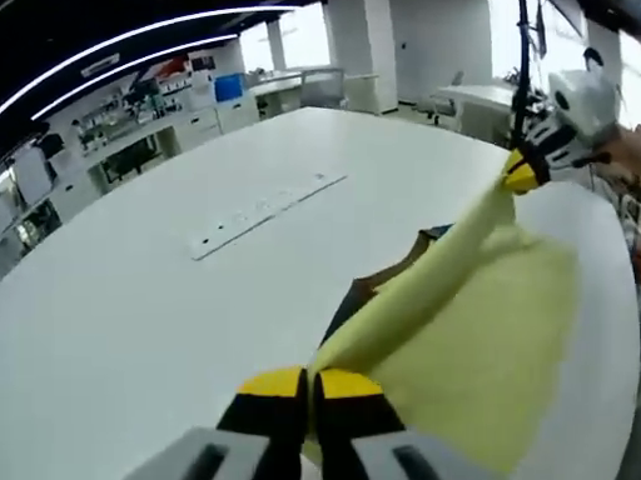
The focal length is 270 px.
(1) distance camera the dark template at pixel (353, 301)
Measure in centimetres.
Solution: 24.4
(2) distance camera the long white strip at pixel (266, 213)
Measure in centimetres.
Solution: 39.5
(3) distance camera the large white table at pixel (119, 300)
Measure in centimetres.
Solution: 27.7
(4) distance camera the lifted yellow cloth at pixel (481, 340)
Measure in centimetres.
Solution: 17.1
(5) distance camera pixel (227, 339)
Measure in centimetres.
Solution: 22.7
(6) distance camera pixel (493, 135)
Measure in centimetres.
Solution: 203.8
